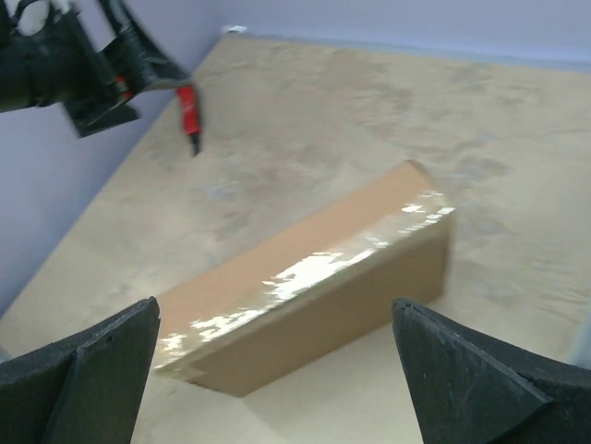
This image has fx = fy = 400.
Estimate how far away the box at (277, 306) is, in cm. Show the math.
Actual span ≈ 25.6 cm
Edges: (157, 372), (454, 212)
Span in pixels = √((454 − 157)² + (372 − 212)²) = 337 px
Distance = focal length × actual span ÷ span in pixels = 400 × 25.6 ÷ 337 = 30.4 cm
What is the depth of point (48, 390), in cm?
7.7
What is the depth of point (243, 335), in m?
0.316
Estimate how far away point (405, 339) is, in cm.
13.1
